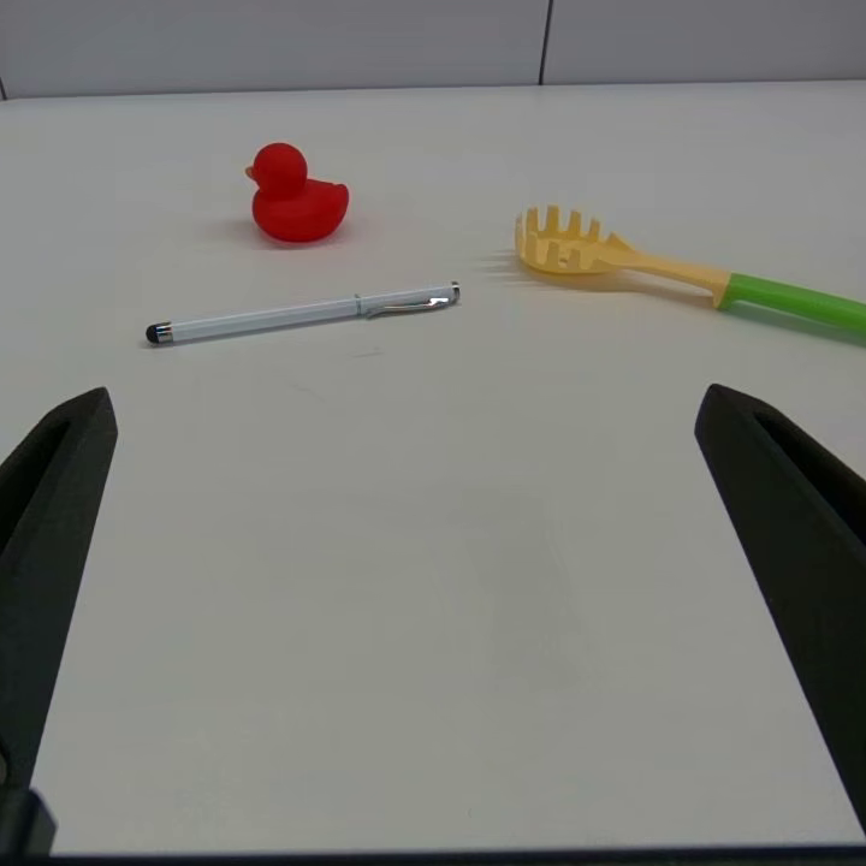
With only rightward moves allowed in the camera's view, which of the red rubber duck or the green handle should be moved to close the gap between them? the red rubber duck
If air were blown at the red rubber duck from the outside inward toward the photo's middle, which way would the red rubber duck be pushed, right or left? right
The green handle lands on which side, left or right, if the image is flipped side-to-side? left
